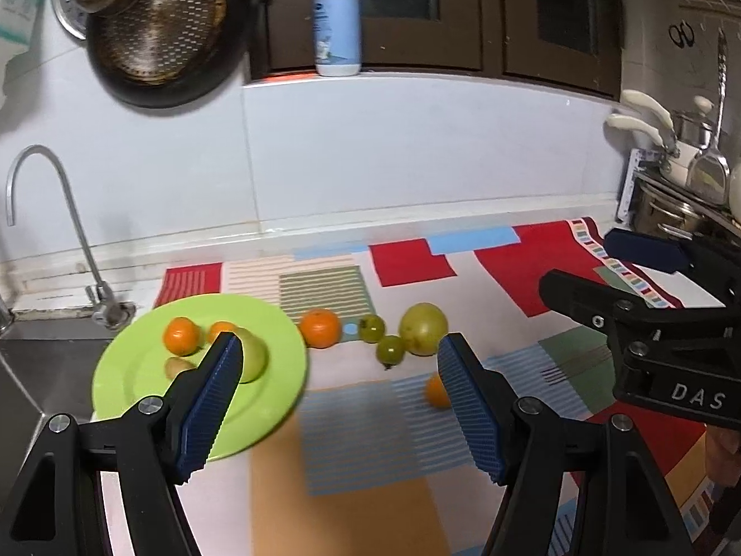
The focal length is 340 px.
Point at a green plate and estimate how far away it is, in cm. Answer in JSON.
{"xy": [128, 375], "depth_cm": 28.2}
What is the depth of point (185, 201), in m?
0.437
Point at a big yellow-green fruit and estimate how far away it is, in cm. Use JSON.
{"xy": [422, 324], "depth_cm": 30.1}
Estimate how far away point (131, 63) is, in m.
0.299
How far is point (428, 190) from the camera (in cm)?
49.1
